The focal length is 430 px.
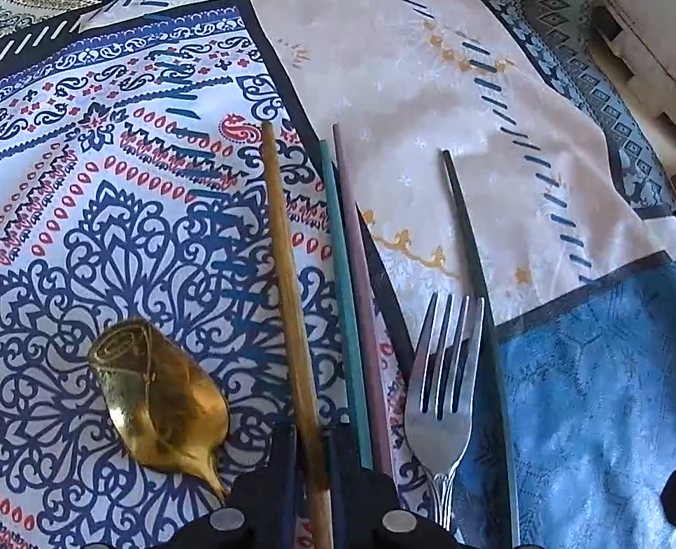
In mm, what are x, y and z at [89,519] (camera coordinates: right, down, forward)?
(-75, 72, 98)

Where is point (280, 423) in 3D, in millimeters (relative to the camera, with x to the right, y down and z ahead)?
(-16, 41, 114)

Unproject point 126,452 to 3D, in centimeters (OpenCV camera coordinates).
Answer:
(-6.3, 5.2, 10.9)

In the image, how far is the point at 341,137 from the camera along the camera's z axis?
0.536 feet

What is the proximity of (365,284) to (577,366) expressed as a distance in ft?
0.318

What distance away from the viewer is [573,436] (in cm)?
14.4

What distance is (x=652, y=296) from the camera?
176 millimetres

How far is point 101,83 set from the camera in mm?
152

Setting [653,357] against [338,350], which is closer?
[338,350]

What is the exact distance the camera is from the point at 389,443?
12.4cm

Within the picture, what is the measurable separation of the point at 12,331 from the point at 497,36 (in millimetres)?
289

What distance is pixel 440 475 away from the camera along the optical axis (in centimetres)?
12.6

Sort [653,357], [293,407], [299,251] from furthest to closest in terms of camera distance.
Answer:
1. [653,357]
2. [299,251]
3. [293,407]

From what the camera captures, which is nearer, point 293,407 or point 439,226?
point 293,407

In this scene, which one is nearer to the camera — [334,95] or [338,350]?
[338,350]

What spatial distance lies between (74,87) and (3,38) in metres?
0.079

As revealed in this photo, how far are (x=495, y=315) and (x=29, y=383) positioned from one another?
0.164 m

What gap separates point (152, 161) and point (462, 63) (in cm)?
15.5

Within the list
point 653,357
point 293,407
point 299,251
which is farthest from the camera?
point 653,357

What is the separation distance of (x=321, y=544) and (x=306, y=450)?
0.095ft

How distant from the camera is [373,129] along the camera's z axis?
0.169m

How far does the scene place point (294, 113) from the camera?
0.164m

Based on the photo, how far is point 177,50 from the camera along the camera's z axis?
6.50 inches
